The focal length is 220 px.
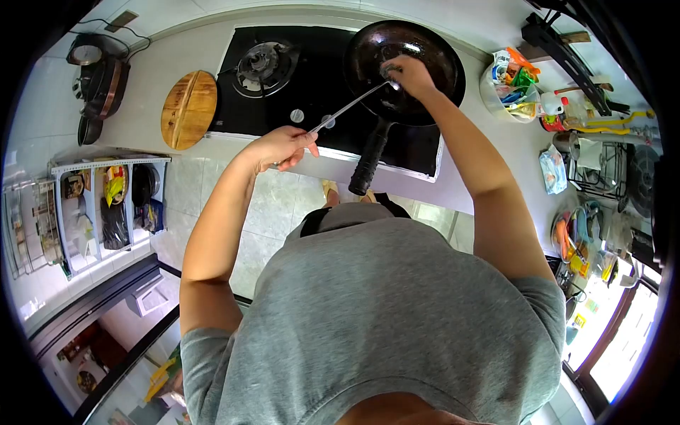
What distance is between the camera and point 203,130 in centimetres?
59.6

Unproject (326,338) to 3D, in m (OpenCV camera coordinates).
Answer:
(-0.008, 0.110, 0.165)

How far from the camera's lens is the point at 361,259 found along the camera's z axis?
22.5cm

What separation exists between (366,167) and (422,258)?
249 millimetres

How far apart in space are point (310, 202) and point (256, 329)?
1.291 m

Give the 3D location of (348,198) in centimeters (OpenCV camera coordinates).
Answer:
(8.1, -8.6, 146.7)

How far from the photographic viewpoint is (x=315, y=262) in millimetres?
229

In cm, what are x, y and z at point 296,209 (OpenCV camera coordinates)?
(-26.8, -0.9, 146.1)

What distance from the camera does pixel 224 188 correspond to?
0.922ft

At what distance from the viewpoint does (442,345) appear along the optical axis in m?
0.139

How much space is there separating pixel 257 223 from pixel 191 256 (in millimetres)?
1235

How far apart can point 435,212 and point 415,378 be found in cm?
140.2

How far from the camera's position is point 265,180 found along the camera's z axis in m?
1.391

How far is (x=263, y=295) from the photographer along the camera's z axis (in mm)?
207

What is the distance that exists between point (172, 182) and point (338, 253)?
1.863m

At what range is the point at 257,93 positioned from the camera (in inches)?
22.20

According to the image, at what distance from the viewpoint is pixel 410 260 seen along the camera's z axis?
207mm

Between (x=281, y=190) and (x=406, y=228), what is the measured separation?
128.5 centimetres
